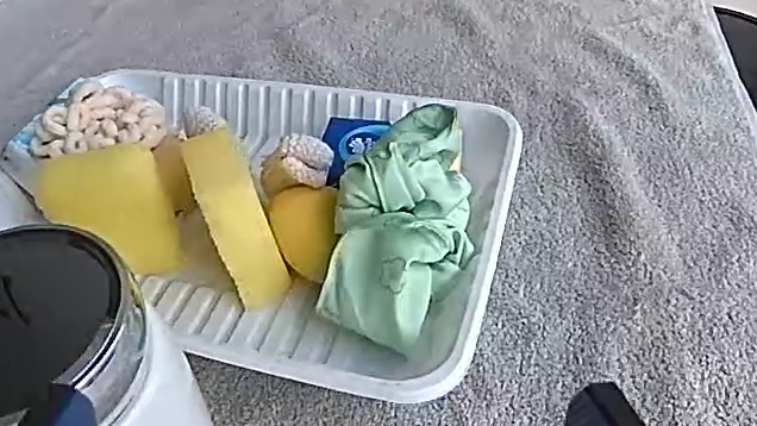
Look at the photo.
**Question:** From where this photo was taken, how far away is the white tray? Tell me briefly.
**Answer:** The camera is 0.346 m from the white tray.

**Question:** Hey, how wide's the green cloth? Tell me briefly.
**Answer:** I'd estimate 0.059 m.

